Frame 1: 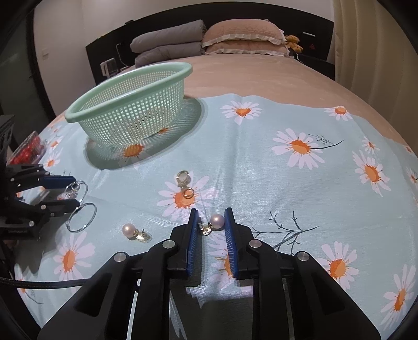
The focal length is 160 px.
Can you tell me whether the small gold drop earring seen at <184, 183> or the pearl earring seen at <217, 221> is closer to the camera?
the pearl earring
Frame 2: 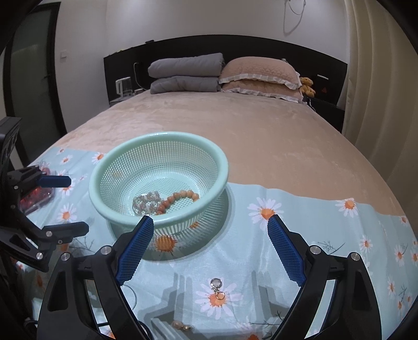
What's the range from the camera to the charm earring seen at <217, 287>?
roughly 158 millimetres
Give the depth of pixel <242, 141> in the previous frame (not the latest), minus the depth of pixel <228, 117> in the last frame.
-432 millimetres
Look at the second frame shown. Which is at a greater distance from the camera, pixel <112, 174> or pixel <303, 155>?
pixel <303, 155>
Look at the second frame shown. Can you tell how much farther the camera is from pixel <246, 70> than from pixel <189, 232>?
roughly 831 millimetres
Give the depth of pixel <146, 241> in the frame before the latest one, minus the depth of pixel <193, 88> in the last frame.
-1059 millimetres
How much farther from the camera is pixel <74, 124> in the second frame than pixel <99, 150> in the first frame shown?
1161 millimetres
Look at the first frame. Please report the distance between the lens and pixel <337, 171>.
roughly 127 millimetres
